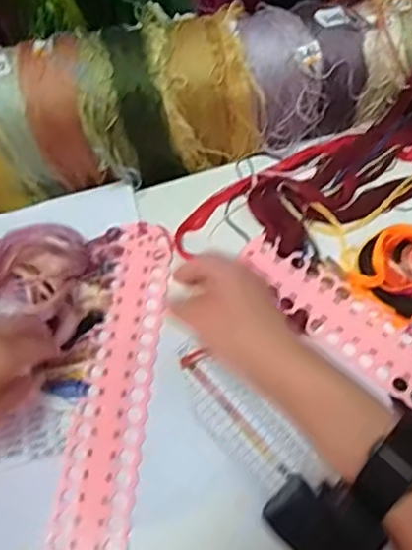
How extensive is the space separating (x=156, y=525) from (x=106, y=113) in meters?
0.336

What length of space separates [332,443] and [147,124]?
0.329m

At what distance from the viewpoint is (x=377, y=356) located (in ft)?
1.557

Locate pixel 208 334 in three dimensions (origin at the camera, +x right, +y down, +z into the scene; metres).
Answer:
(0.002, 0.037, 0.379)

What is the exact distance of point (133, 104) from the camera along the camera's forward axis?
20.41 inches

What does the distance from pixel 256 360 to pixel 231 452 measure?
0.128 m

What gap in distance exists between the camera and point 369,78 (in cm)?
52.7

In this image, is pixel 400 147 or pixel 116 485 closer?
pixel 116 485

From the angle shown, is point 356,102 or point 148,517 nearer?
point 148,517

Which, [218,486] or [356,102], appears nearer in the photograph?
[218,486]

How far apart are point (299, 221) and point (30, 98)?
0.834 feet

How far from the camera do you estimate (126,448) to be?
464 mm

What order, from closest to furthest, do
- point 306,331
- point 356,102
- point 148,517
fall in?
point 148,517, point 306,331, point 356,102

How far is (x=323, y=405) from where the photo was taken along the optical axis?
33.8cm

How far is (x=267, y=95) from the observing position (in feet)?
1.729

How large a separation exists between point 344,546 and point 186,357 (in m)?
0.223

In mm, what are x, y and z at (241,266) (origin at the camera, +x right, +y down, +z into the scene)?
(23, -6, 384)

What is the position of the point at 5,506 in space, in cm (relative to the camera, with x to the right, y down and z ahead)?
(-14.9, 17.1, 45.5)

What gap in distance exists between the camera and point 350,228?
534mm

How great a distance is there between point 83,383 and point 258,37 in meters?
0.333

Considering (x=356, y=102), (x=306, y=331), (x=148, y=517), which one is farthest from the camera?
(x=356, y=102)

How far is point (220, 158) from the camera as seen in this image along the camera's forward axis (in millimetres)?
575

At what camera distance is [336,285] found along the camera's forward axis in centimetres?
50.3
